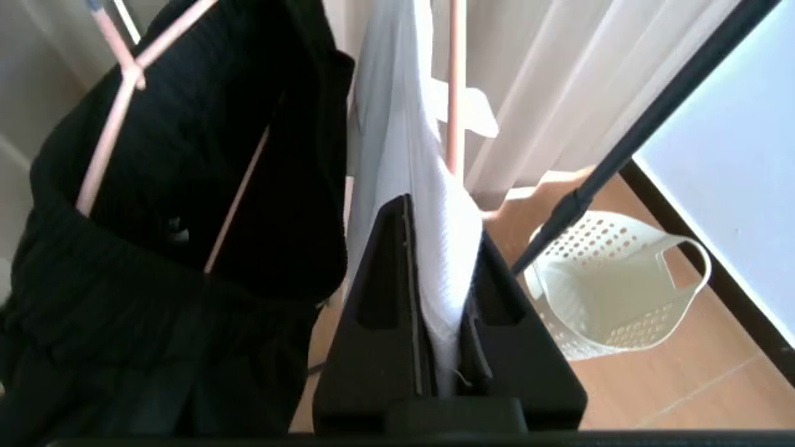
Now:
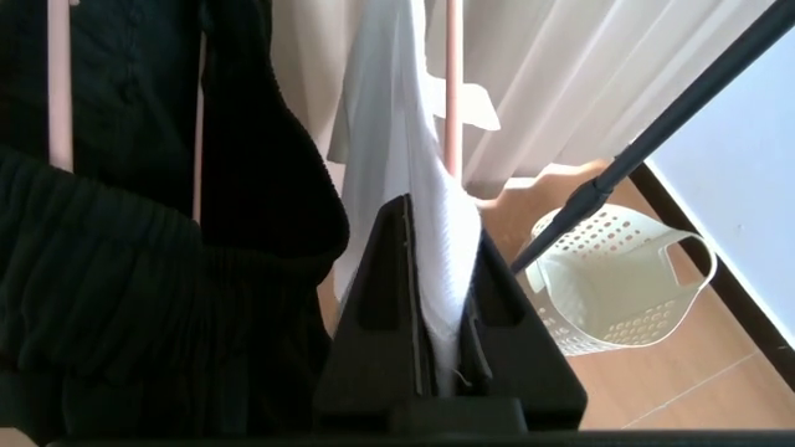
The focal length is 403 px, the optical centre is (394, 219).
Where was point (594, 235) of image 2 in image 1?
[592, 242]
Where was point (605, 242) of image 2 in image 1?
[604, 249]
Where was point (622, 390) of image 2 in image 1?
[626, 394]
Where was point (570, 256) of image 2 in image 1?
[571, 263]
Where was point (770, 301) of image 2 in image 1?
[770, 303]
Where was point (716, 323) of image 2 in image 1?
[717, 326]
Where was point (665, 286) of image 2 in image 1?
[662, 289]
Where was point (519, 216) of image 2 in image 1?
[519, 226]
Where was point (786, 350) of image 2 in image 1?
[789, 352]
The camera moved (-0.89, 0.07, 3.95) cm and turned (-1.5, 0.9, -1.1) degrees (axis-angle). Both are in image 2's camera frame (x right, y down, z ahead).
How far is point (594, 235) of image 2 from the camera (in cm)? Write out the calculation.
In image 1: (592, 242)
Lens distortion: small
Without the rotation = (592, 242) rotated by (1.5, -0.9, 1.1) degrees = (584, 235)
Shift in x = 584 - 594 = -10 px
Pixels from centre = 584 - 394 = 190 px
Depth = (focal length * move right - pixels from centre * move ahead) / shift = (403 * (-0.89) - 190 * 3.95) / (-10) = (-358.67 - 750.5) / (-10) = -1109.17 / (-10) = 110.9 cm
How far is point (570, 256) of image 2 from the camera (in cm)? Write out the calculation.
In image 1: (571, 263)
Lens distortion: small
Without the rotation = (571, 263) rotated by (1.5, -0.9, 1.1) degrees = (562, 255)
Shift in x = 562 - 570 = -8 px, too small to triangulate
Depth ~ 115.8 cm
